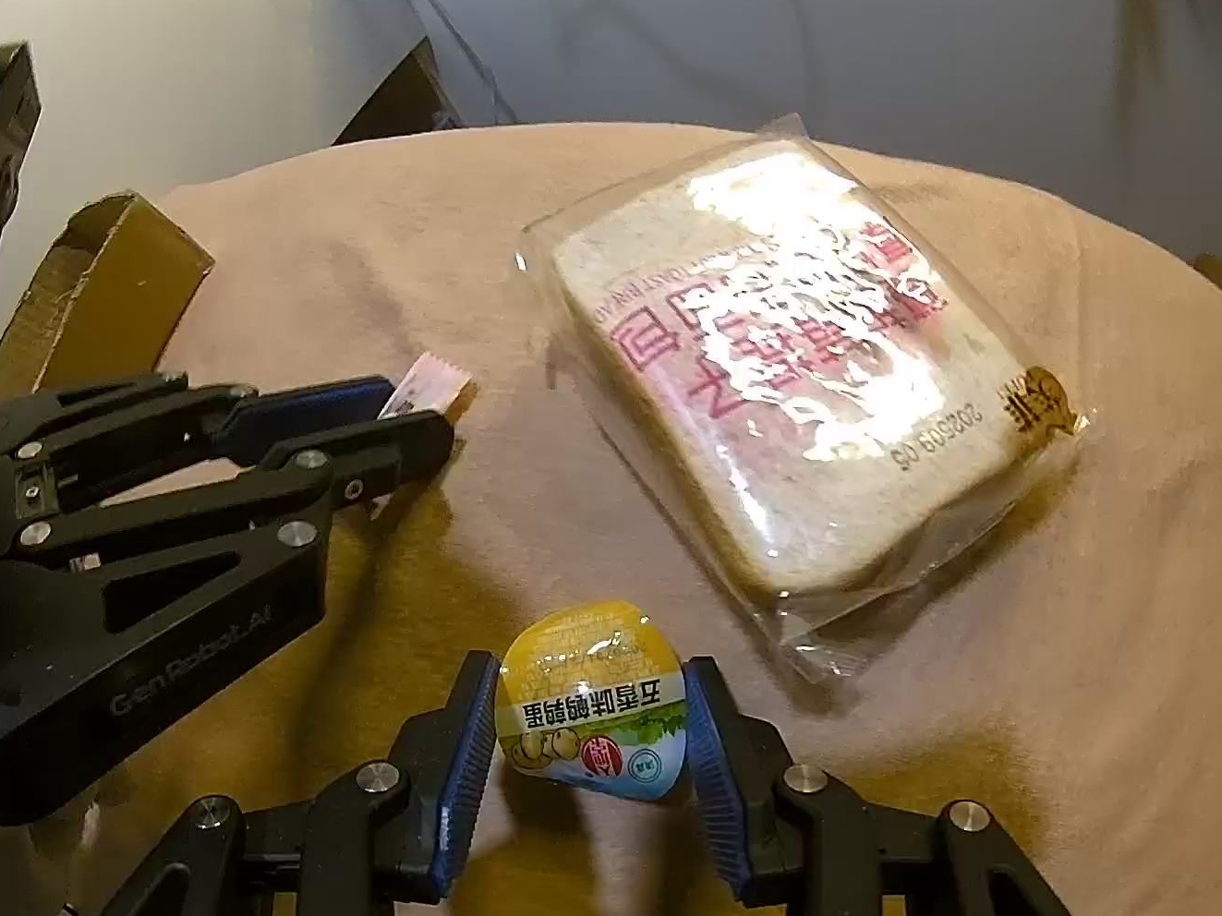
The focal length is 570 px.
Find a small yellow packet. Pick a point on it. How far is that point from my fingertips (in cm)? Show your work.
Where the fingertips would meet: pixel (588, 686), depth ~ 12.9 cm
Small yellow packet: pixel (592, 678), depth ~ 10.2 cm
Ahead = object depth - fingertip depth = 10.2 - 12.9 = -2.7 cm
Right of the fingertips ~ 0.1 cm
Down from the fingertips ~ -0.9 cm
Straight-line distance = sqrt(ahead**2 + right**2 + down**2) = sqrt((-2.7)**2 + 0.1**2 + (-0.9)**2) = 2.8 cm
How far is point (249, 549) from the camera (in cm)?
7.6
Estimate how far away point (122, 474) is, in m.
0.100
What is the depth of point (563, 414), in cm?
13.6
